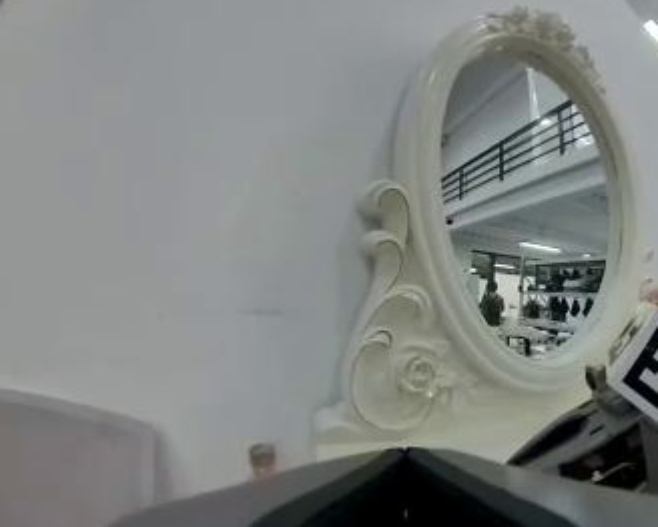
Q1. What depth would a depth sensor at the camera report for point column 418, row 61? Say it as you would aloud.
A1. forty-three centimetres

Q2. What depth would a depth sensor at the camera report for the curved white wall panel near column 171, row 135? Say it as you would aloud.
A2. thirty-nine centimetres

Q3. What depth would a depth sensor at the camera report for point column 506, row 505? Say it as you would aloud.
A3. five centimetres

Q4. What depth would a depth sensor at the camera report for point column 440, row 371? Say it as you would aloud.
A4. thirty-six centimetres

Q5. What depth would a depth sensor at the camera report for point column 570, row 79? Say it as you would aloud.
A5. forty-five centimetres

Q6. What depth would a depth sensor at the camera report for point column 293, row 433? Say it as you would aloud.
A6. thirty-seven centimetres

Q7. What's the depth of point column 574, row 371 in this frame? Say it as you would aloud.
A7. thirty-seven centimetres

